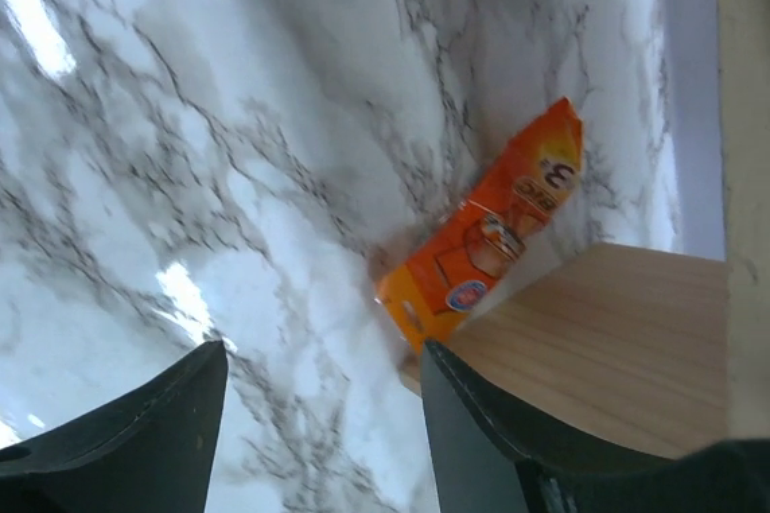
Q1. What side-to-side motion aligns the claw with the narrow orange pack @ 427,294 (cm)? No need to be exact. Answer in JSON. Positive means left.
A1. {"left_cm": -6}

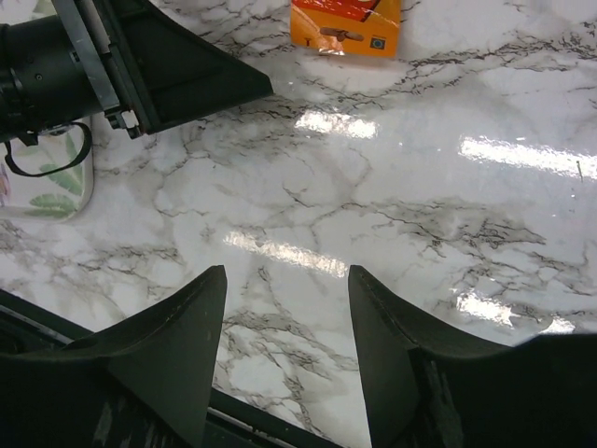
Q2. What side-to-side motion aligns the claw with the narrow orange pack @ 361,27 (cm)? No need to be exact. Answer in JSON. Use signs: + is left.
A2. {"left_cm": -5}

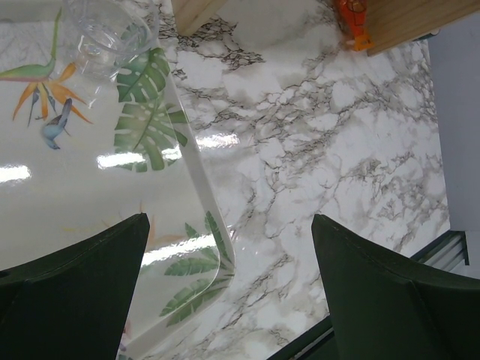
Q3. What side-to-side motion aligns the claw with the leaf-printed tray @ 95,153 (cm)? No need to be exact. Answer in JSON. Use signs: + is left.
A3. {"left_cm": 12}

